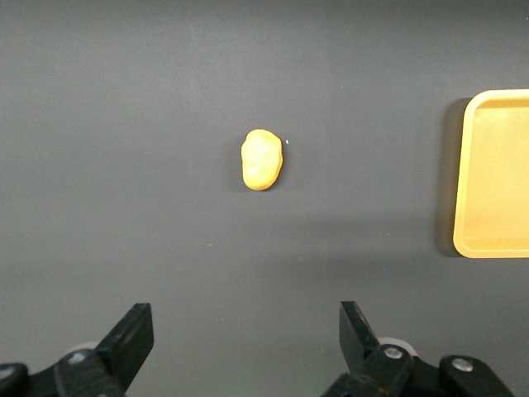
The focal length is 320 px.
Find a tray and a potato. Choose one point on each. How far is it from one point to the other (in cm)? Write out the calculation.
Tray: pixel (496, 173), depth ≈ 51.6 cm
Potato: pixel (262, 160), depth ≈ 47.4 cm
Offset in the image plane ≈ 38.0 cm
Depth offset = 51.6 - 47.4 = 4.2 cm
Total distance = √(offset in the image plane² + depth offset²) = √(38.0² + 4.2²) = 38.2 cm
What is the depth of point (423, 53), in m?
0.488
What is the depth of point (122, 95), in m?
0.512
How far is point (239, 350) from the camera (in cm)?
59.2
